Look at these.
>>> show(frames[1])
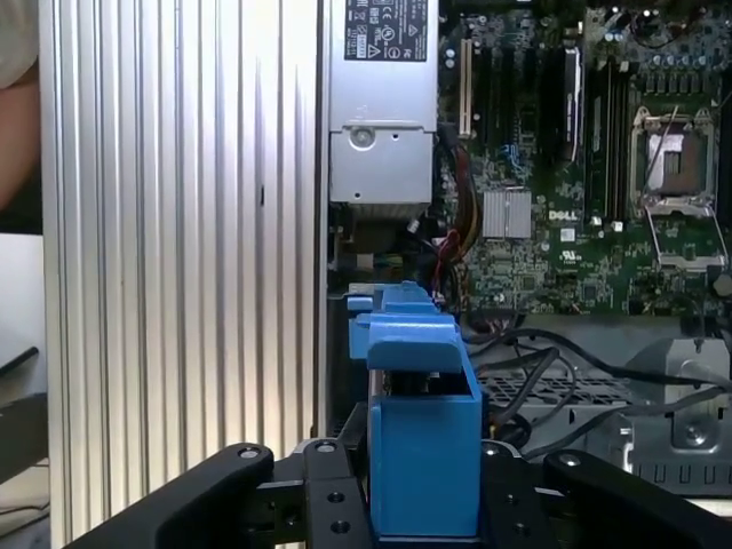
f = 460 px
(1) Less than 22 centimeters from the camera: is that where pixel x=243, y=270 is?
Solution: no
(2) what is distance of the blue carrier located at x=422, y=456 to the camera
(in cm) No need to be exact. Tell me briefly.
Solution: The distance from the camera to the blue carrier located at x=422, y=456 is 10 centimeters.
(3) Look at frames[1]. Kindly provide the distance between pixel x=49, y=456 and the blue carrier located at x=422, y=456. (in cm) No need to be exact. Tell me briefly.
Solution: Taking depth into account, pixel x=49, y=456 and the blue carrier located at x=422, y=456 are 49 centimeters apart.
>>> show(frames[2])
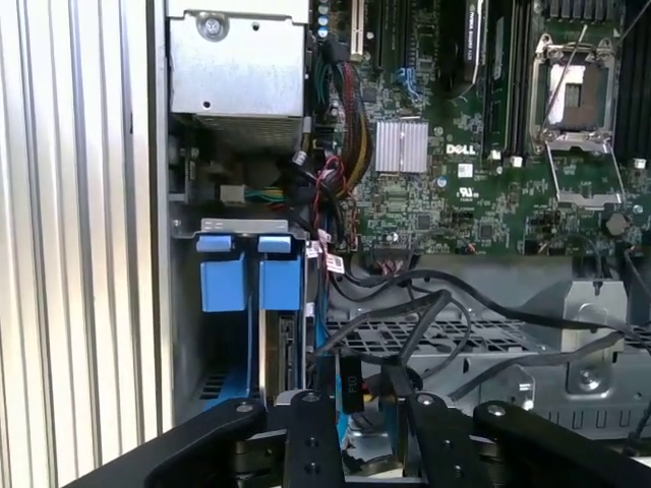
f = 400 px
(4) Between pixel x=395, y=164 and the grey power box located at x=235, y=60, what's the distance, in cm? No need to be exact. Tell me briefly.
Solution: The distance from pixel x=395, y=164 to the grey power box located at x=235, y=60 is 19 centimeters.
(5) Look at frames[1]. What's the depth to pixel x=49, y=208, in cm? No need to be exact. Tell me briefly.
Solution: The estimated depth of pixel x=49, y=208 from the camera is 44 centimeters.
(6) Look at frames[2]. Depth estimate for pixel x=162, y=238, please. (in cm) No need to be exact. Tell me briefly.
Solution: Relative to the camera, pixel x=162, y=238 sits at a depth of 19 centimeters.
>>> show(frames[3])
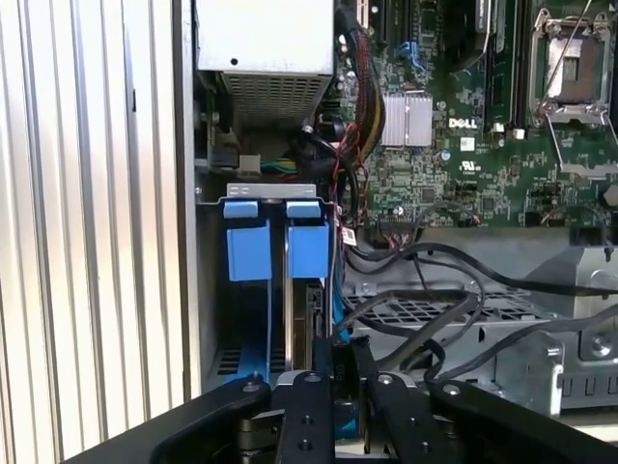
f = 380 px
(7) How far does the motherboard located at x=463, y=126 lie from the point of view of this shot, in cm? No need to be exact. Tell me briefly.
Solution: The range from the camera to the motherboard located at x=463, y=126 is 34 centimeters.
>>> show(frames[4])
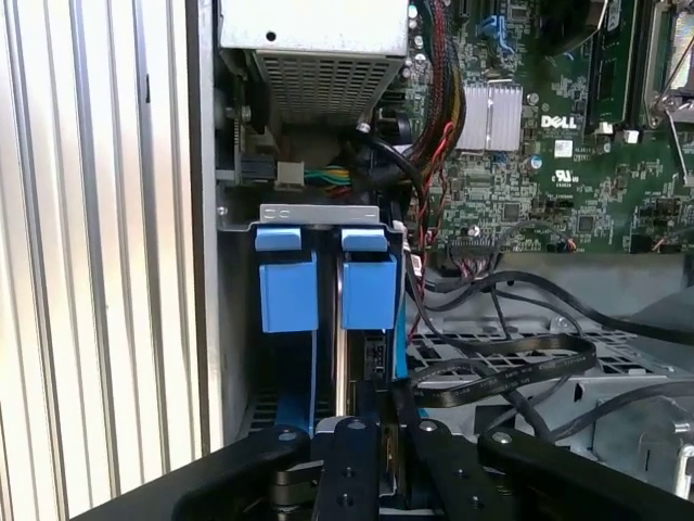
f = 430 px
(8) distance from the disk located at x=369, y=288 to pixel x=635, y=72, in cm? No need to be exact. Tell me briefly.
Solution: The distance of the disk located at x=369, y=288 from pixel x=635, y=72 is about 26 centimeters.
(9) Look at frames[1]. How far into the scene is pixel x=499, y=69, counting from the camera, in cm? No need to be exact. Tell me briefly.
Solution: From where the picture was taken, pixel x=499, y=69 is about 41 centimeters away.
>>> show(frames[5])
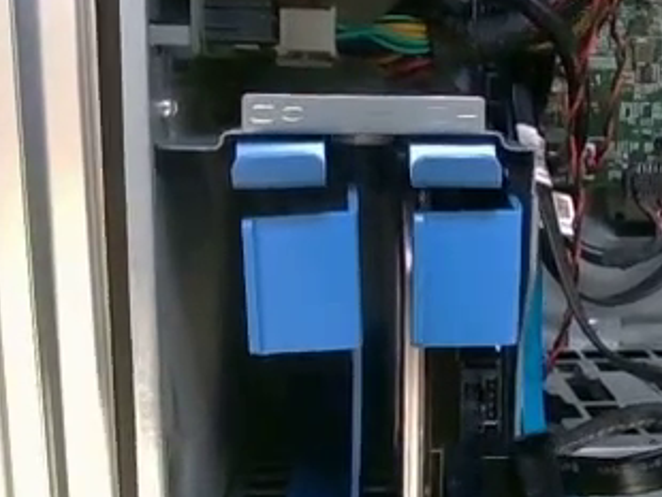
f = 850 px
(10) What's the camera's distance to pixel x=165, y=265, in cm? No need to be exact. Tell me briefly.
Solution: Relative to the camera, pixel x=165, y=265 sits at a depth of 15 centimeters.
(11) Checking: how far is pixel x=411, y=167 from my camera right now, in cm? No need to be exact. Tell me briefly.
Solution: Pixel x=411, y=167 appears at a camera distance of 15 centimeters.
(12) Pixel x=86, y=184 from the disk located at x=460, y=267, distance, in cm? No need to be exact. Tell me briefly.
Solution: As the crow flies, pixel x=86, y=184 to the disk located at x=460, y=267 is 19 centimeters.
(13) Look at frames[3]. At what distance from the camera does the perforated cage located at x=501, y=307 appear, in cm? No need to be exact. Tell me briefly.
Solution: Along the camera's viewing axis, the perforated cage located at x=501, y=307 is 31 centimeters out.
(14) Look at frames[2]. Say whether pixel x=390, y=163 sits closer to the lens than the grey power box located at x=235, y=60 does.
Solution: no
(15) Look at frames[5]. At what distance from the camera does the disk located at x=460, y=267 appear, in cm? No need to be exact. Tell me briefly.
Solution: The disk located at x=460, y=267 sits 16 centimeters from the camera.
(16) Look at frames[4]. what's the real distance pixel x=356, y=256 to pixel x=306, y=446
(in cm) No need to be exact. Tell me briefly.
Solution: The real-world distance between pixel x=356, y=256 and pixel x=306, y=446 is approximately 8 centimeters.
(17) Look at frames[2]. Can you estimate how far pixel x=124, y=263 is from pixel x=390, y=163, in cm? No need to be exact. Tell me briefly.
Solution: The Euclidean distance from pixel x=390, y=163 to pixel x=124, y=263 measures 25 centimeters.
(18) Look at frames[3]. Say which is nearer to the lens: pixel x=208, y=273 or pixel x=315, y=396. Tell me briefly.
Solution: Weighing pixel x=208, y=273 against pixel x=315, y=396 for camera distance, the nearer is pixel x=315, y=396.
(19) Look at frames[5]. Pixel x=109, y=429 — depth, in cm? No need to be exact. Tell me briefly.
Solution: Along the camera's viewing axis, pixel x=109, y=429 is 33 centimeters out.
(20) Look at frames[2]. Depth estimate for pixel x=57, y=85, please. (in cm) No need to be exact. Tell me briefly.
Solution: The camera sees pixel x=57, y=85 at a depth of 33 centimeters.
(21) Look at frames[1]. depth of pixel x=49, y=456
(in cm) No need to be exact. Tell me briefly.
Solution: Measured from the camera, pixel x=49, y=456 is 44 centimeters away.
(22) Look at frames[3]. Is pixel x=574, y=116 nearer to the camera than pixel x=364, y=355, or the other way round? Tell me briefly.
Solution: Between pixel x=364, y=355 and pixel x=574, y=116, the one that comes first in depth is pixel x=364, y=355.
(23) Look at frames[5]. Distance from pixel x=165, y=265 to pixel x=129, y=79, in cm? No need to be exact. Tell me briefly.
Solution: The distance of pixel x=129, y=79 from pixel x=165, y=265 is about 3 centimeters.
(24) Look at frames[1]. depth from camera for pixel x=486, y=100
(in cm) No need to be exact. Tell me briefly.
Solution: Looking through the camera, pixel x=486, y=100 is about 41 centimeters away.
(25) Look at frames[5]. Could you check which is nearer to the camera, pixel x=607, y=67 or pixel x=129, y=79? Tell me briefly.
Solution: Of pixel x=607, y=67 and pixel x=129, y=79, the one in front from the camera's view is pixel x=129, y=79.
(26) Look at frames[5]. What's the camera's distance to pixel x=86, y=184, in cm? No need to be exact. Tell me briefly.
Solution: From the lens, pixel x=86, y=184 is about 31 centimeters away.
